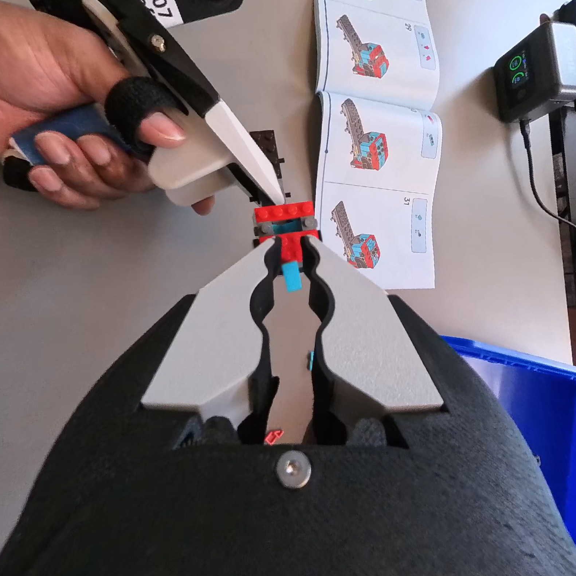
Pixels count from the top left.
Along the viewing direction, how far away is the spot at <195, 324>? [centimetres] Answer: 8.6 centimetres.
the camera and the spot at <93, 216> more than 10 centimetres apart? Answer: Yes.
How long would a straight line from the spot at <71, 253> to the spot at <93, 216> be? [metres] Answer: 0.032 metres.
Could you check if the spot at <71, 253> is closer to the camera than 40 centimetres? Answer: Yes.
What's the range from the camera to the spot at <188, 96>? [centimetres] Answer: 15.0 centimetres.
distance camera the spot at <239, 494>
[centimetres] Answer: 5.0 centimetres.
